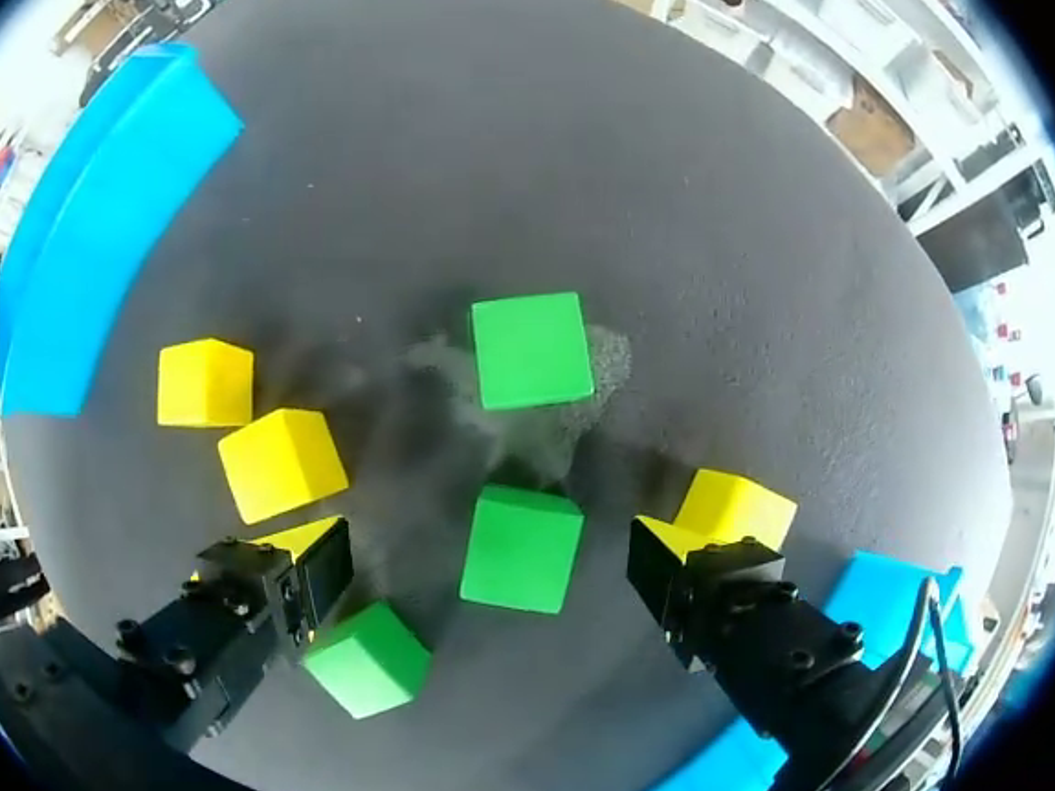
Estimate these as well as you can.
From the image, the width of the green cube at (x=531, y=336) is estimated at 2.8cm.
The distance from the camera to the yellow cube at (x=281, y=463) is 9.8cm.
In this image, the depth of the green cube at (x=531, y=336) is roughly 9.9cm.
